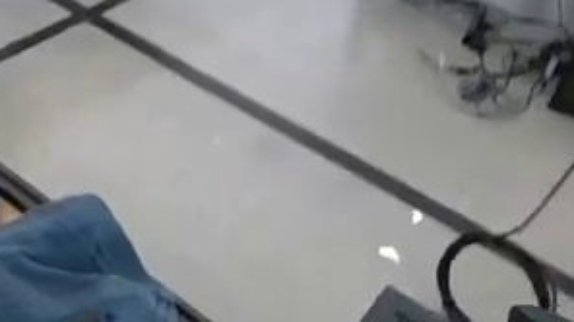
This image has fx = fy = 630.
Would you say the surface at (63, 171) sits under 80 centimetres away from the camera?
no
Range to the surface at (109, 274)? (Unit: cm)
47 centimetres
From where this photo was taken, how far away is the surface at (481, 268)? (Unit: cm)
169 centimetres
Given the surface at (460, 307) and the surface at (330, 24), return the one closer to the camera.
the surface at (460, 307)
